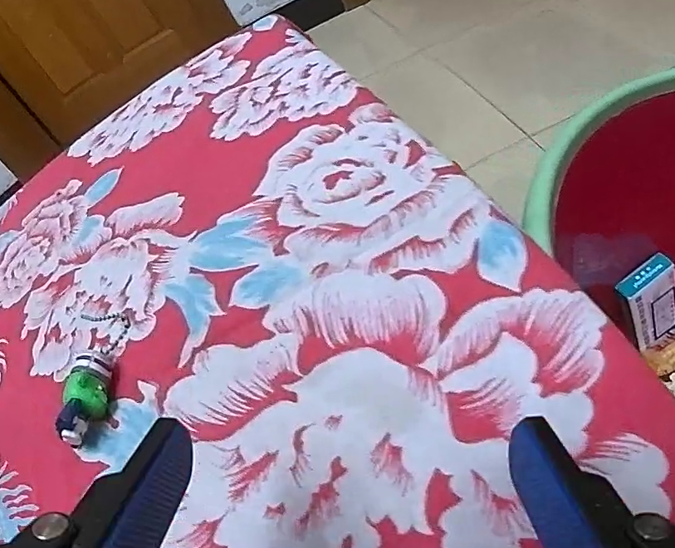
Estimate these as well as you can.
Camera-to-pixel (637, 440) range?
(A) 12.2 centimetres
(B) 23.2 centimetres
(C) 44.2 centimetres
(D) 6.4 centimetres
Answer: (A) 12.2 centimetres
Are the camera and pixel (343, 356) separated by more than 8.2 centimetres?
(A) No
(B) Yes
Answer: (B) Yes
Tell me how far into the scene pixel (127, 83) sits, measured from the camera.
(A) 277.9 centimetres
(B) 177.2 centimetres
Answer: (B) 177.2 centimetres
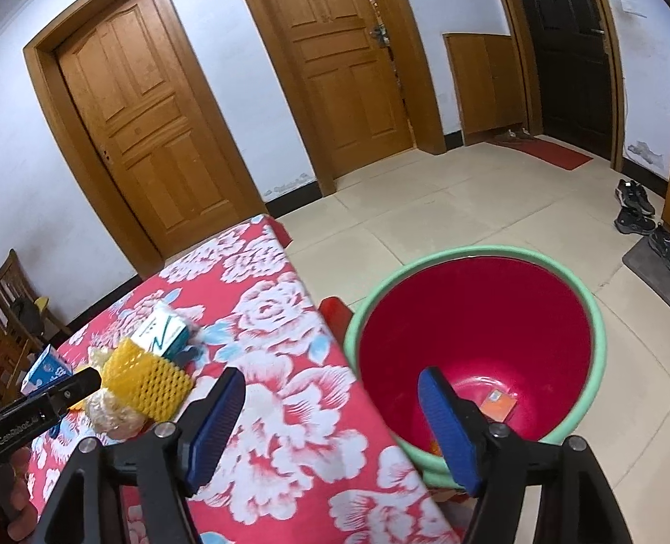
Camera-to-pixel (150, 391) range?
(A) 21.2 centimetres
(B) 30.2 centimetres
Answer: (A) 21.2 centimetres
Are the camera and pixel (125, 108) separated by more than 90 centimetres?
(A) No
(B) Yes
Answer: (B) Yes
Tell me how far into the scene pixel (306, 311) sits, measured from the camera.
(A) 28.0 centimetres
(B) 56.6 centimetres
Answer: (A) 28.0 centimetres
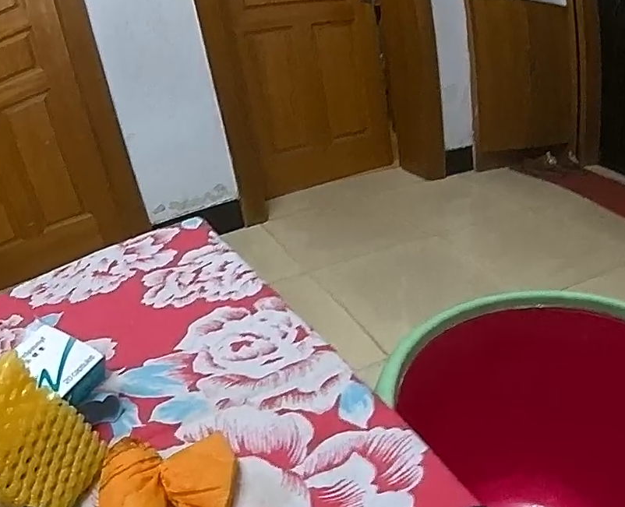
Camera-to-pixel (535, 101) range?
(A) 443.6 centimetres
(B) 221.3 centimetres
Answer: (B) 221.3 centimetres
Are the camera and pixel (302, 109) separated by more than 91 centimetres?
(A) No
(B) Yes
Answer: (B) Yes
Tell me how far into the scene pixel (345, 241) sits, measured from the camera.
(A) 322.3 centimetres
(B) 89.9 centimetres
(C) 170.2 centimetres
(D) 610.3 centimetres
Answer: (C) 170.2 centimetres
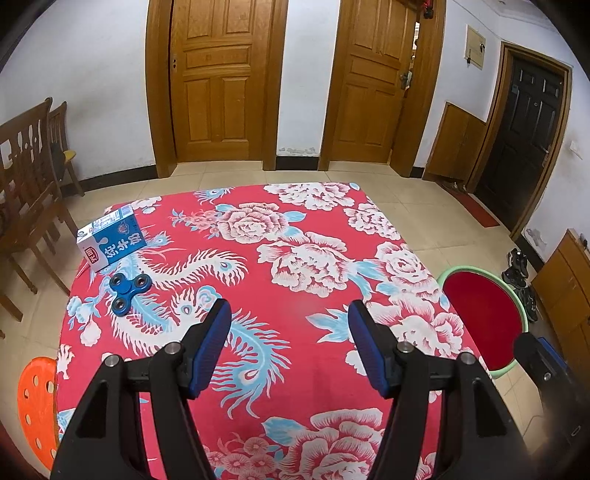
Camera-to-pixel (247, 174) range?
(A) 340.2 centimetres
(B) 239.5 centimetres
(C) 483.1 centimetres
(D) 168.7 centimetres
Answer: (D) 168.7 centimetres
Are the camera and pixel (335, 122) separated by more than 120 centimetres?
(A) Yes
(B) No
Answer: (A) Yes
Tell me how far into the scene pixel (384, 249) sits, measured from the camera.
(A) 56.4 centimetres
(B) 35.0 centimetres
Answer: (B) 35.0 centimetres
